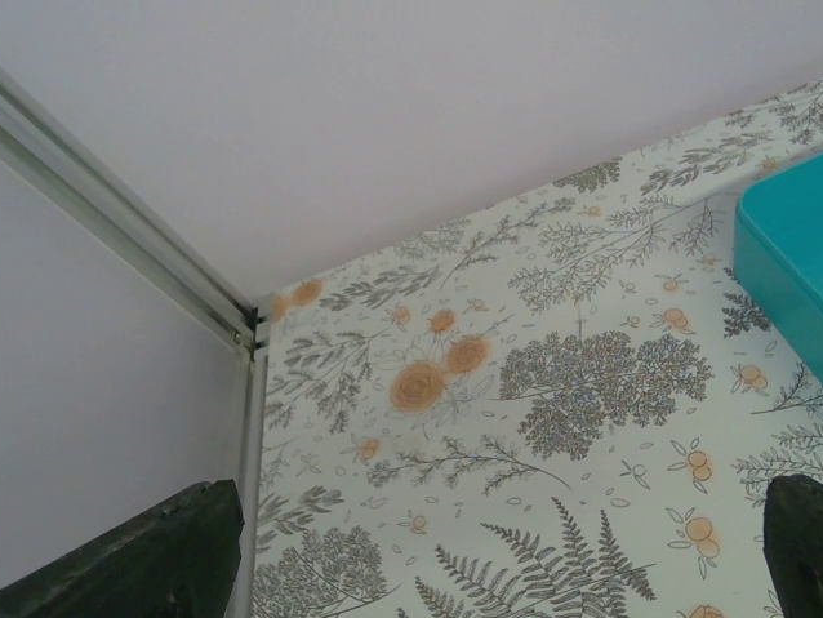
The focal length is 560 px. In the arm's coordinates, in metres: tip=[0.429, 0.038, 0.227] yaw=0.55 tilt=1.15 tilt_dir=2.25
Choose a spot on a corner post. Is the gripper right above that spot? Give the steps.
Corner post: pixel (94, 194)
Going straight down, the gripper lands: below the picture
Gap right in the picture ≈ -0.308 m
Gap up in the picture ≈ 0.272 m
Picture right, in the arm's axes = (cos(yaw), sin(yaw)) = (cos(0.55), sin(0.55)) = (0.853, 0.523)
Picture up, in the arm's axes = (-sin(yaw), cos(yaw)) = (-0.523, 0.853)
Move = gap right × picture right + gap up × picture up = -0.308 × (0.853, 0.523) + 0.272 × (-0.523, 0.853) = (-0.405, 0.071) m
Goal = tip + move = (0.429, 0.038) + (-0.405, 0.071) = (0.024, 0.109) m
Length of the move = √((-0.405)² + 0.071²) = 0.411 m
Lined up (within 0.02 m)? 0.411 ≥ 0.02, so no
